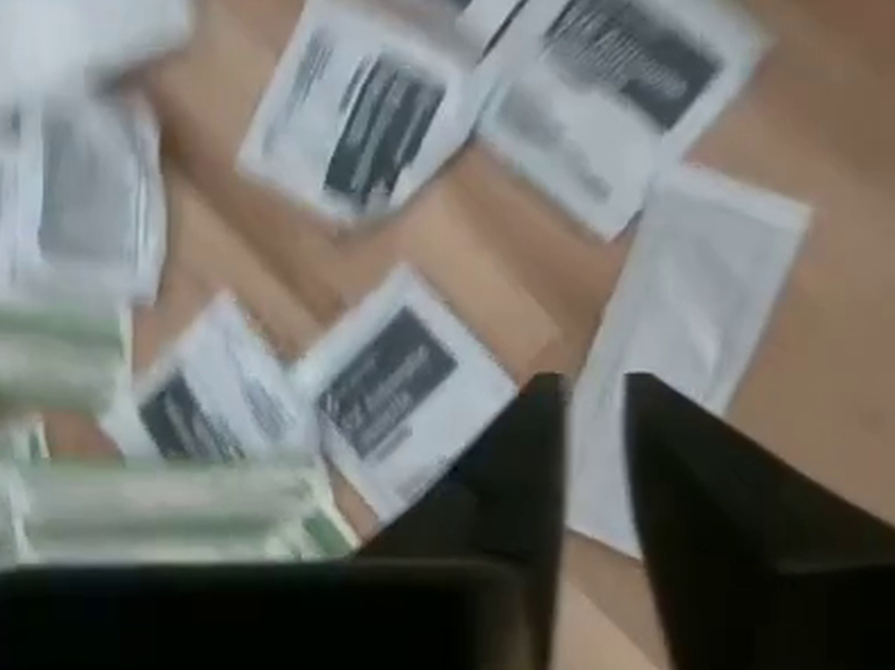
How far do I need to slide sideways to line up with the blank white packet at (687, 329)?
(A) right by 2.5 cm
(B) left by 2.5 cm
A
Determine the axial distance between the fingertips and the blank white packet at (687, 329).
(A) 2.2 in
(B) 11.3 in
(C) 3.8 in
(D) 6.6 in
A
